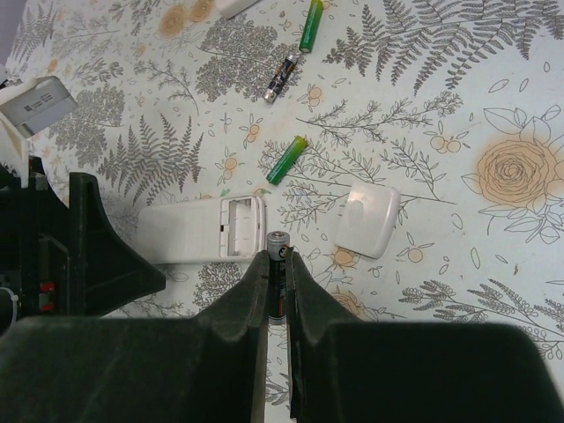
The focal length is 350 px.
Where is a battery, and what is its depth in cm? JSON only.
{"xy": [285, 70], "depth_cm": 28.8}
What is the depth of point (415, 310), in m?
0.220
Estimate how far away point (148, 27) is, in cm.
39.9
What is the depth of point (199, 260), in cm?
28.6
